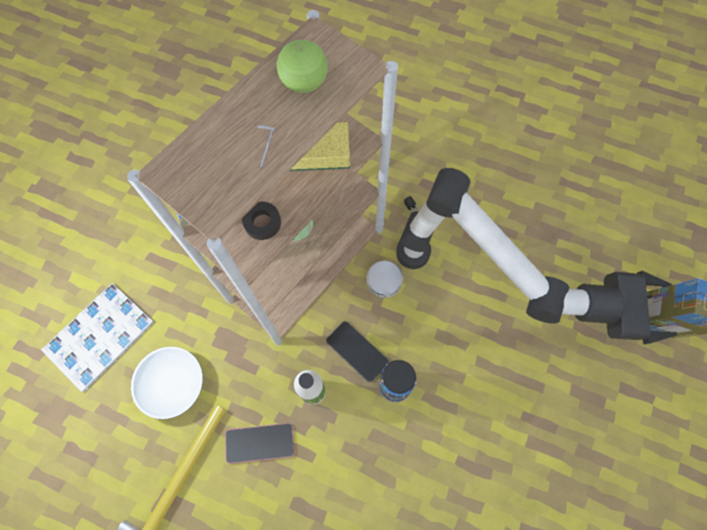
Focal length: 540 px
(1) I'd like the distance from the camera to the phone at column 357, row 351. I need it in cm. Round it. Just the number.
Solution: 123
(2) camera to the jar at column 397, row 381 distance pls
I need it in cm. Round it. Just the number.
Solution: 108
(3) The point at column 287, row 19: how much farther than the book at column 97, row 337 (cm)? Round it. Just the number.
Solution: 35
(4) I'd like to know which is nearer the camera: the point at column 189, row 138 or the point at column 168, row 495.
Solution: point at column 189, row 138
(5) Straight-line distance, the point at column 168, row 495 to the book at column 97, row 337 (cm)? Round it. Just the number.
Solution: 40
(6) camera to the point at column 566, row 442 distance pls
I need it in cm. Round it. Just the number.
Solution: 116
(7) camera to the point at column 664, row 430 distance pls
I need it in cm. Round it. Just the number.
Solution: 117
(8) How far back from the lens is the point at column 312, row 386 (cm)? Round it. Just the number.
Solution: 107
